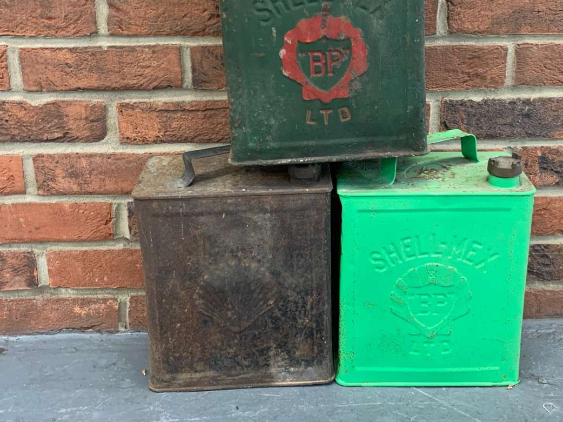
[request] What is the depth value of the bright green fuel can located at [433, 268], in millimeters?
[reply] ~1346 millimeters
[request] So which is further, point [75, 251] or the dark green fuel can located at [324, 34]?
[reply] Point [75, 251]
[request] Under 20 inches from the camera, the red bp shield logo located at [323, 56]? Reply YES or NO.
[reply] NO
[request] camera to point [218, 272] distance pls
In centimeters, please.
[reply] ~133.3 centimeters
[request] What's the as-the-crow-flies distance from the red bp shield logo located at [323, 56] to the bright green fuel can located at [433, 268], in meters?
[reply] ~0.310 meters
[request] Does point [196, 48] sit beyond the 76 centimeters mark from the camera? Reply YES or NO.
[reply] YES
